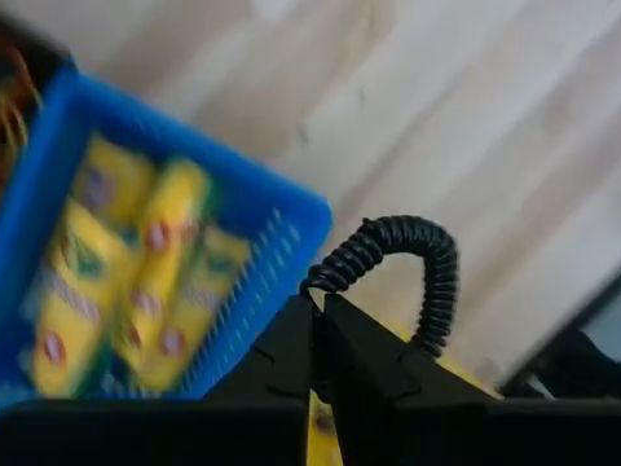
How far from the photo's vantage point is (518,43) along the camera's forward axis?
0.233m

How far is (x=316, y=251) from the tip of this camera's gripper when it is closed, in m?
0.070

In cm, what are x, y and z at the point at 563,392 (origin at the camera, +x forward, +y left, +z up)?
(31.9, -18.5, -11.8)

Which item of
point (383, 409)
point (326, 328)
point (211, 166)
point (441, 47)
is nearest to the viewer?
point (383, 409)

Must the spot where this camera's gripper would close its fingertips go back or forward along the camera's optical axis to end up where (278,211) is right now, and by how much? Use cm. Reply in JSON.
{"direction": "forward", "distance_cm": 7.5}

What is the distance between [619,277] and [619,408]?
324mm

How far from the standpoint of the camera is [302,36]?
20.3cm

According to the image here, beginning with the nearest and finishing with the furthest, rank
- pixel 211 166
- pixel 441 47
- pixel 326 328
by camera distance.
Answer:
pixel 326 328 → pixel 211 166 → pixel 441 47

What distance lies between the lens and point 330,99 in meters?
0.215

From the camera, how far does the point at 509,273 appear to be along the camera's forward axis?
0.277 m

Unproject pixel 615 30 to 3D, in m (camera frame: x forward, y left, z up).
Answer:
(0.246, -0.169, 0.113)

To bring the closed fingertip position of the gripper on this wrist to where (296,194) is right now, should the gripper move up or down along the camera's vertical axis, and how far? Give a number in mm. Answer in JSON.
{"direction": "up", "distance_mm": 35}

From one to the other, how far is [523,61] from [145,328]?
0.784 ft

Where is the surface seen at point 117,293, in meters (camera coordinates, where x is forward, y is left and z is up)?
(0.165, 0.079, -0.025)

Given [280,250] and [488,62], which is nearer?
[280,250]

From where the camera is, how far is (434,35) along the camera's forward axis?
0.220m

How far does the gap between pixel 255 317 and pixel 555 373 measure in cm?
24.4

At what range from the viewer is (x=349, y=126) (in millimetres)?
222

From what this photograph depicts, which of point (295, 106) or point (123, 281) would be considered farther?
point (295, 106)

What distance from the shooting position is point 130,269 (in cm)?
16.6

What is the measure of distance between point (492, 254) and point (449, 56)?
12.2 cm

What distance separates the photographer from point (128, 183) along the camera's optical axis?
160 mm

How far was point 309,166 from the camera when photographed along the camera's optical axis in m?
0.223

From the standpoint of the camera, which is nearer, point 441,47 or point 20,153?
point 20,153

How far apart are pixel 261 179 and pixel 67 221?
7.9cm

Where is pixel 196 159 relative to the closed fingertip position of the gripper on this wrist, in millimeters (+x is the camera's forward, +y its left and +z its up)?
(48, 46, 48)

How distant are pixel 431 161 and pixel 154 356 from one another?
7.03 inches
